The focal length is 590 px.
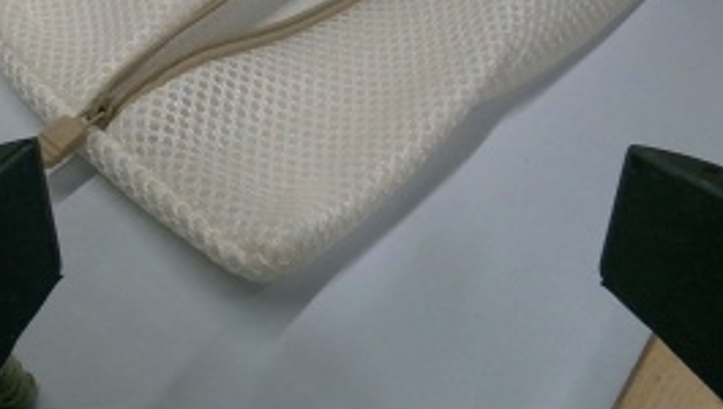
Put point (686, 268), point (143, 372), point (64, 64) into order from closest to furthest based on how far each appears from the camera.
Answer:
point (686, 268), point (143, 372), point (64, 64)

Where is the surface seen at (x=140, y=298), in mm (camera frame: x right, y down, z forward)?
(-56, 24, 145)

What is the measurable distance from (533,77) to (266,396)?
0.418ft

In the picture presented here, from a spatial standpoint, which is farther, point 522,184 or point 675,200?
point 522,184

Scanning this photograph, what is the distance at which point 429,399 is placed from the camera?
142 mm

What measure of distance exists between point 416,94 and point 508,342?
7.4 cm

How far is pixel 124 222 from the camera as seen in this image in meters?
0.155

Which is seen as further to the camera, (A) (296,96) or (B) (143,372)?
(A) (296,96)

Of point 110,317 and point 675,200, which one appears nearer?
point 675,200

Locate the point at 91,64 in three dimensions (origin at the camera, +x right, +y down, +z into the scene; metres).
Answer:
(-0.083, -0.043, 0.172)

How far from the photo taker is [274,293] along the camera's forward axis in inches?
5.92

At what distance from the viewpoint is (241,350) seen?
14.1cm

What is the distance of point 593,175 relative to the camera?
18.5cm

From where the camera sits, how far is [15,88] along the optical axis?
0.175 meters

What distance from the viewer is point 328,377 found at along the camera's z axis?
141 millimetres

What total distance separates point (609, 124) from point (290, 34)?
4.15 inches

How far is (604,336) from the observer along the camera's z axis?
0.157m

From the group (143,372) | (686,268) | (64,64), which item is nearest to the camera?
(686,268)

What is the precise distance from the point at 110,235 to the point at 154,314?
0.027 m

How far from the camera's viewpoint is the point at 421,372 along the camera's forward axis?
14.5cm

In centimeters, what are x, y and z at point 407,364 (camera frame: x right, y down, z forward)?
(1.1, 3.8, 14.6)

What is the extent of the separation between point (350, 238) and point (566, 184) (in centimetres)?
6.7

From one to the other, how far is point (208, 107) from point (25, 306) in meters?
0.098
